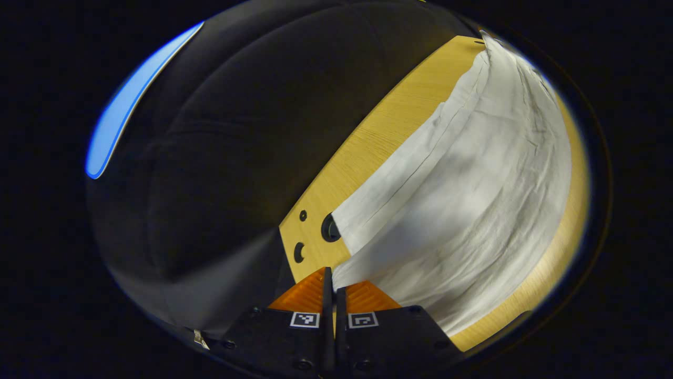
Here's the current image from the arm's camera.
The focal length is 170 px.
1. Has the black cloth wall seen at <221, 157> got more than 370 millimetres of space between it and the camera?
No
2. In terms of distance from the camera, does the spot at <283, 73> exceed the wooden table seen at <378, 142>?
No
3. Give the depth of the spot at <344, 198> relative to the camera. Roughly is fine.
Measured from the camera, the spot at <344, 198> is 263 millimetres away.
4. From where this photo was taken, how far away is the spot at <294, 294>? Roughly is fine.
The photo places the spot at <294, 294> at a depth of 88 millimetres.
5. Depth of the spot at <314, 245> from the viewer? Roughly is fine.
The z-distance from the camera to the spot at <314, 245> is 266 millimetres.
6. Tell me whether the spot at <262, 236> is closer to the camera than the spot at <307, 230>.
No
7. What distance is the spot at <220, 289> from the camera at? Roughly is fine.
From where the picture was taken, the spot at <220, 289> is about 270 millimetres away.
